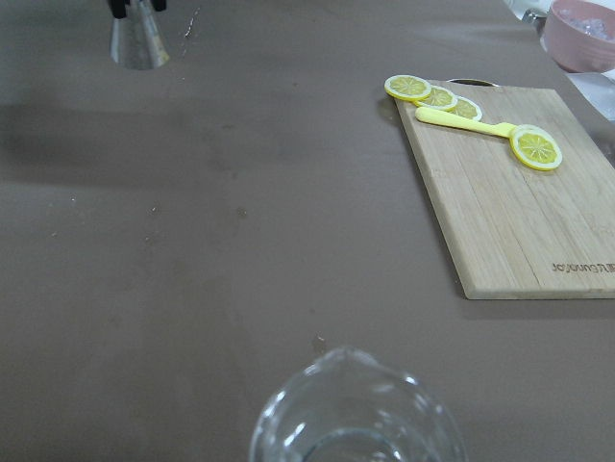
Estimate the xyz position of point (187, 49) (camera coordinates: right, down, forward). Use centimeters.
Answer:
(-16.0, -23.8, 58.8)

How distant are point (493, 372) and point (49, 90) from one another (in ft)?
1.730

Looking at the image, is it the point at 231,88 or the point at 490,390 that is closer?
the point at 490,390

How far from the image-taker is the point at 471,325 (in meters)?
0.375

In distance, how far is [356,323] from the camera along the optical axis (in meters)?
0.360

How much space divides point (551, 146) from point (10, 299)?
1.817ft

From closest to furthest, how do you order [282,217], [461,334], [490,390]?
[490,390]
[461,334]
[282,217]

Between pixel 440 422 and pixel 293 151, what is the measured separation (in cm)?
30.0

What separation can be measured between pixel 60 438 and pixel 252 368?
0.127 metres

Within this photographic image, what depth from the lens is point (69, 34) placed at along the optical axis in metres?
0.571

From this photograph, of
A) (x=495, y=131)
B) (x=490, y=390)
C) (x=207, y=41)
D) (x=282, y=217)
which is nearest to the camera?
(x=490, y=390)

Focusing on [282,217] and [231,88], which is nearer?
[282,217]

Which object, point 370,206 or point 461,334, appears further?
point 370,206

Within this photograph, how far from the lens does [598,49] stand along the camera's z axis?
33.14 inches

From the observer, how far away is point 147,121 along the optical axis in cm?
48.3

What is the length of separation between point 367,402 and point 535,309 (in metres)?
0.185

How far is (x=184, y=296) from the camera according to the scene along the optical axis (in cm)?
35.3

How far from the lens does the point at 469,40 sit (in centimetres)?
72.7

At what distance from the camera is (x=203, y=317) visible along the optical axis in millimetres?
344

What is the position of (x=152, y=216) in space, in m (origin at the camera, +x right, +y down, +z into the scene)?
(-0.141, -0.012, 0.401)

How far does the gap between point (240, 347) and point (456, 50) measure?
0.592 m

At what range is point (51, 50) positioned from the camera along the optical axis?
542 mm

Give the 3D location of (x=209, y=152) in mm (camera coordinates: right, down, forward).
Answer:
(-103, -81, 465)
